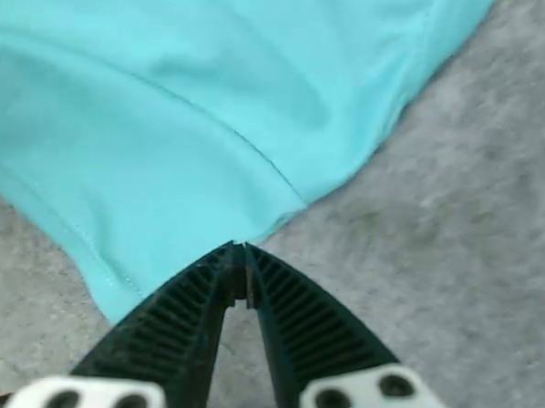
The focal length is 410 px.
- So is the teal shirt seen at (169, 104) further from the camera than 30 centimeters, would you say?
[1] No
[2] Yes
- 1
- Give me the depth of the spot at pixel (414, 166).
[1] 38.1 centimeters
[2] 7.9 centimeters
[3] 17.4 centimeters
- 3
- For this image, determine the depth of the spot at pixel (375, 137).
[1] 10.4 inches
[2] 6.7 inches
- 2
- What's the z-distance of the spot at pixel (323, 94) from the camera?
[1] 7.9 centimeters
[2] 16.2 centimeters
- 2
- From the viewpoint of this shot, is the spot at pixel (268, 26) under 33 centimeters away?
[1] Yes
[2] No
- 1
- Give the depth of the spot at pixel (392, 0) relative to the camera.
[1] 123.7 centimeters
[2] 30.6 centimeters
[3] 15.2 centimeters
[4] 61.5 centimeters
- 3
